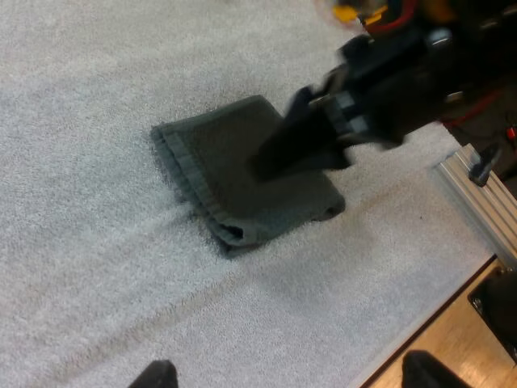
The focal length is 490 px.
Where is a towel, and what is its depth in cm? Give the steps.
Location: (205, 149)
Edges: (202, 115), (288, 229)
Size in the image = √((288 − 202)² + (229 − 115)²) = 143 px
Real size ≈ 13.5 cm
Depth = focal length × real size / size in the image = 490 × 13.5 / 143 = 46.3 cm
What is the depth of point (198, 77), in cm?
48.1
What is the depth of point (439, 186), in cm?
59.5
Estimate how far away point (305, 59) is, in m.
0.561
